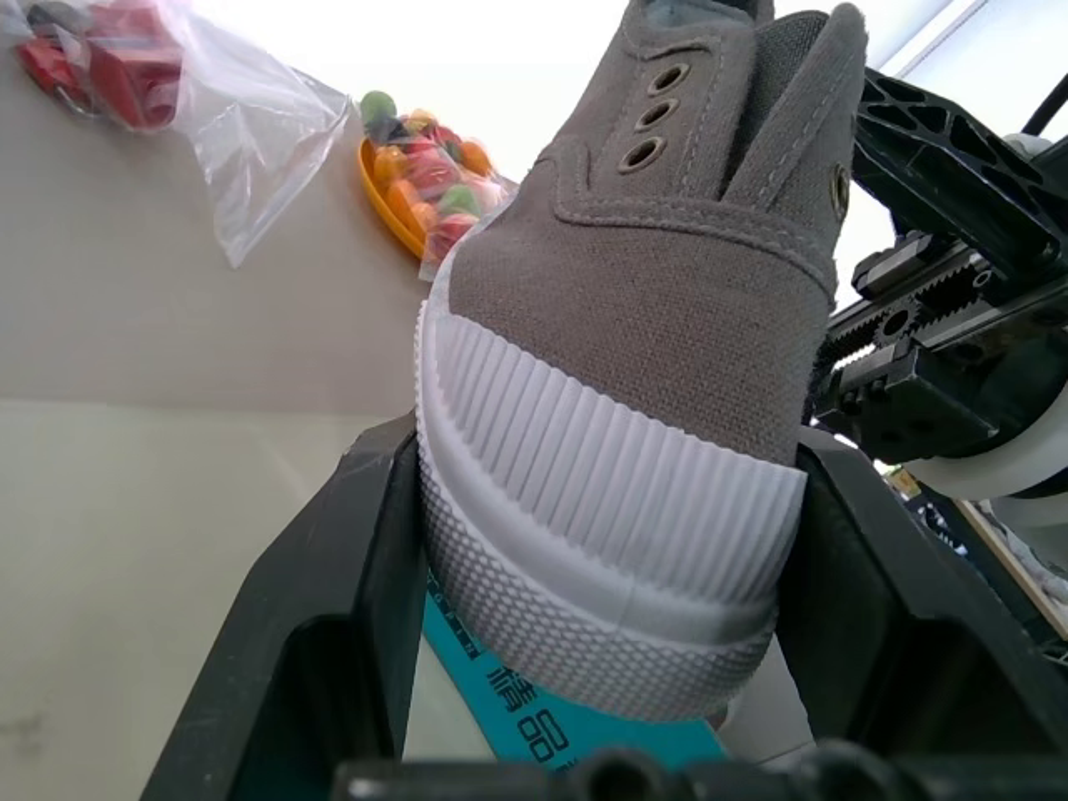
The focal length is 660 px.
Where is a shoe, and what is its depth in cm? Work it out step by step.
Position in the image: (653, 319)
Endpoints: (422, 310), (810, 373)
Size in pixels = sqrt((810 - 422)^2 + (373 - 310)^2) = 393 px
Real size ≈ 4.7 cm
Distance from the camera = focal length * real size / size in pixels = 660 * 4.7 / 393 = 7.9 cm
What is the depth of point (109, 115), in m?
0.336
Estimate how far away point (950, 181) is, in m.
0.126
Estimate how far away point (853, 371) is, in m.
0.170
